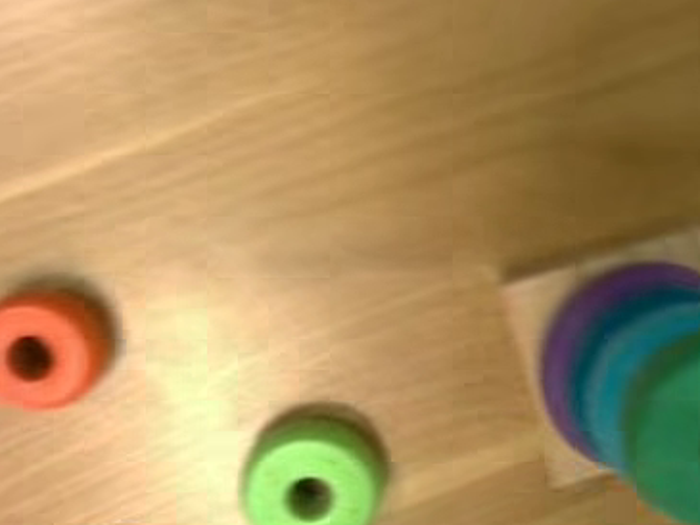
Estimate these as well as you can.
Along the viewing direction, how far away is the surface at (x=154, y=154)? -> 28.1 cm
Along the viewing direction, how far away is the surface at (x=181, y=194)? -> 28.4 cm
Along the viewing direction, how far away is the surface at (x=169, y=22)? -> 27.3 cm
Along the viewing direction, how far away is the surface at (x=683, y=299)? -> 22.3 cm
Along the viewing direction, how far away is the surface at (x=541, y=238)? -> 28.2 cm
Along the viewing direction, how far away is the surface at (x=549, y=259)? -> 28.3 cm
